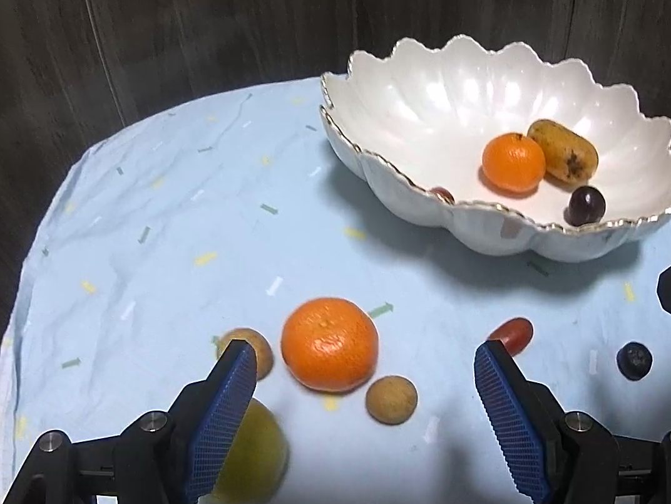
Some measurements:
Accounting for perspective, the smaller of the small brown fruit at (392,399) and the mandarin at (329,345) is the small brown fruit.
In the image, the yellow-green fruit at (251,458) is, relative to the red grape at (512,334), on the left.
Vertical direction in the photo, the yellow-green fruit at (251,458) to the pale blue cloth at (169,271): up.
The horizontal direction the red grape at (512,334) must move in the image to reach the small brown fruit at (392,399) is left.
Left/right direction to push the pale blue cloth at (169,271) to the mandarin at (329,345): right.
